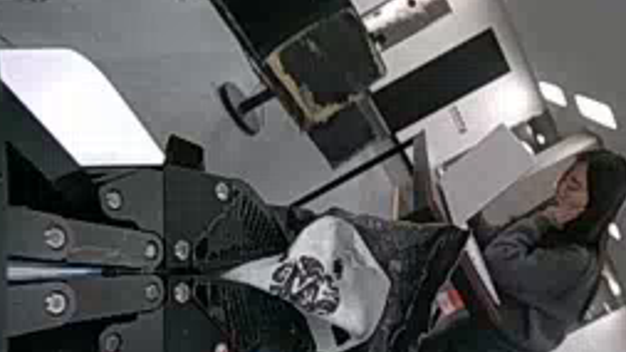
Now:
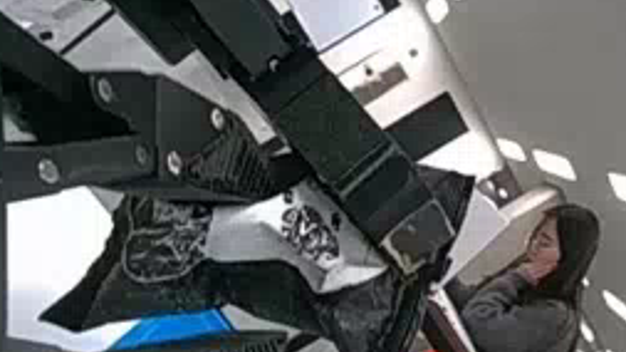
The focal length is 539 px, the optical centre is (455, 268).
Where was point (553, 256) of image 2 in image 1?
[580, 201]
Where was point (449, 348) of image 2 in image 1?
[468, 284]
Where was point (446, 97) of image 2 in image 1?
[490, 35]
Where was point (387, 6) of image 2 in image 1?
out of view
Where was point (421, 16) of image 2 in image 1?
out of view
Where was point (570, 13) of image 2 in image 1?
out of view
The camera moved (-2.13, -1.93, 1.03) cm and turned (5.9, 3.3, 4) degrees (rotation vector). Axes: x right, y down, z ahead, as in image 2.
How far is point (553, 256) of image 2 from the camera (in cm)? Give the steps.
Match in image 1: (580, 201)
Lens distortion: small
With the camera's turn undone = (580, 201) rotated by (-5.9, -3.3, -4) degrees = (544, 250)
Shift in x = 544 - 553 = -9 px, too small to triangulate
Depth by eye ~ 154.1 cm
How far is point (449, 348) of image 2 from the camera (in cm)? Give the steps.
Match in image 1: (468, 284)
Lens distortion: small
With the camera's turn undone = (468, 284) rotated by (-5.9, -3.3, -4) degrees = (440, 340)
Shift in x = 440 - 449 = -9 px, too small to triangulate
Depth by eye ~ 128.2 cm
